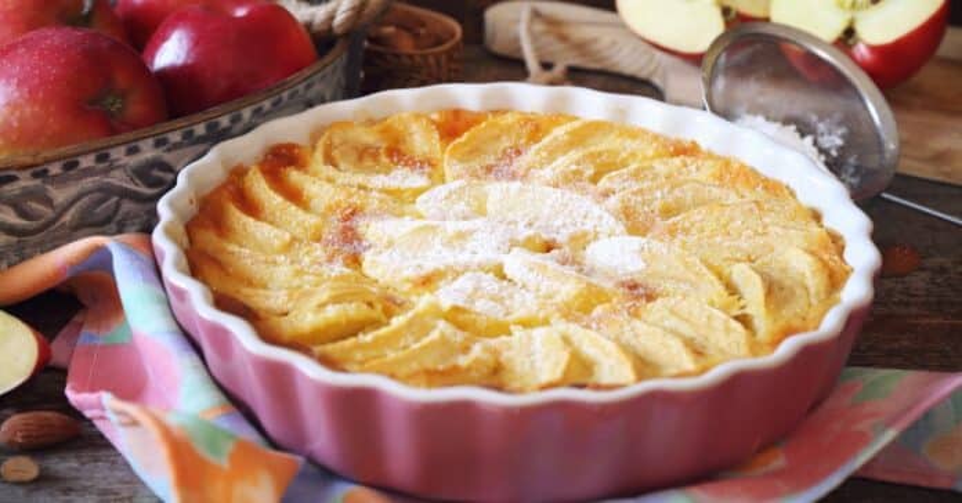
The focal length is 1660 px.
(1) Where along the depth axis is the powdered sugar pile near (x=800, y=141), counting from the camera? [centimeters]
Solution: about 74.1 cm
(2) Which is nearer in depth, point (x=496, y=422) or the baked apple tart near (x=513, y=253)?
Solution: point (x=496, y=422)
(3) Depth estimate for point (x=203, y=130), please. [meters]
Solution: about 0.640 m
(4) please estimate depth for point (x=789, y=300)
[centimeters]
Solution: about 56.8 cm
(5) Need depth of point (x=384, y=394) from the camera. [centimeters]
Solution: about 50.7 cm
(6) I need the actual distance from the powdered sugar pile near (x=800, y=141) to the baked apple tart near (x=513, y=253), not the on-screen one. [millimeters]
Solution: about 207 mm
